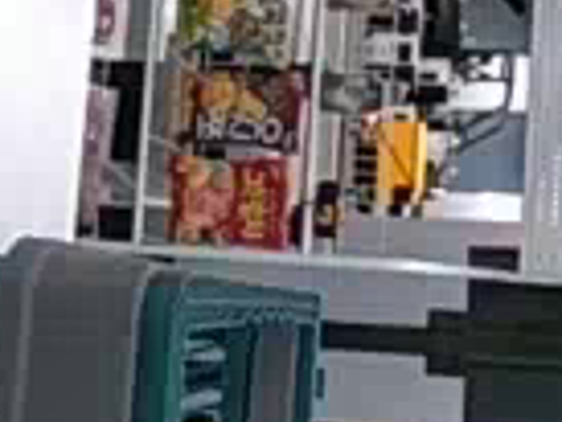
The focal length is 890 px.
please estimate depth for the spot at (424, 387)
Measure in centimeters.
222.8
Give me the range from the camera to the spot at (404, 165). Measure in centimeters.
440.2
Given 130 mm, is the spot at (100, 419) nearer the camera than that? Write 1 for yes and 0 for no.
0
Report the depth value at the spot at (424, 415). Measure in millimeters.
2219
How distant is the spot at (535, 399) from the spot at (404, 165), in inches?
116.3
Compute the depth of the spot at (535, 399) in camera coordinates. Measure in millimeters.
1503
